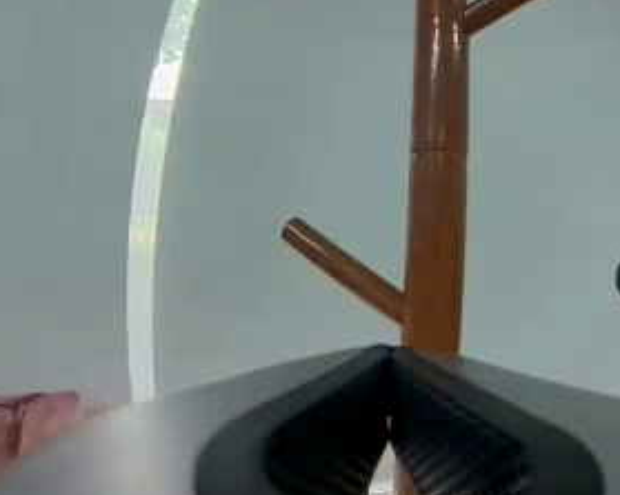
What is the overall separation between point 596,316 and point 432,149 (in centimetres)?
94.5

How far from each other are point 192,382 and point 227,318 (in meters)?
0.149

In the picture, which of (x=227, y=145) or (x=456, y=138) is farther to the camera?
(x=227, y=145)

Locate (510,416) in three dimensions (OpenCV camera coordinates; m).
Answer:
(0.041, 0.038, 0.062)

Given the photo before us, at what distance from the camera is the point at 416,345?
167 mm

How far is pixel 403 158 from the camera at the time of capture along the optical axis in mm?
639

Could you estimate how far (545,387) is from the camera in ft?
0.232

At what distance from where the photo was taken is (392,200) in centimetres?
64.3

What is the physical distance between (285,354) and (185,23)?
68.9cm

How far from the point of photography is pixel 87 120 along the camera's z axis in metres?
0.600

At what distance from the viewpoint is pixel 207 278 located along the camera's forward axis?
63.4 centimetres

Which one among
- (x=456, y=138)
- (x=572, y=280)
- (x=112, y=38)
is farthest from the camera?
(x=572, y=280)

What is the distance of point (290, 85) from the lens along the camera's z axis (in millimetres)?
615

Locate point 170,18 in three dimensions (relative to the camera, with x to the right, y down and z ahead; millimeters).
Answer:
(-312, -454, 589)

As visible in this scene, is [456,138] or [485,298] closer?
[456,138]

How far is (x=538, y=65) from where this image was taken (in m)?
0.646

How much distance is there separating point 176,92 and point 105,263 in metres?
0.351

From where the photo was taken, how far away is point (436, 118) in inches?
6.08

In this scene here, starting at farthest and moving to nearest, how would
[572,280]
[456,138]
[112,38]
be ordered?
1. [572,280]
2. [112,38]
3. [456,138]

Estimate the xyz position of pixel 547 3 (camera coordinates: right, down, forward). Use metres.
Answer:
(0.654, -0.682, 0.631)

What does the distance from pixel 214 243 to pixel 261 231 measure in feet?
0.290

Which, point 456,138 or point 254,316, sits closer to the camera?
point 456,138

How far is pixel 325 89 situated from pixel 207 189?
300 millimetres
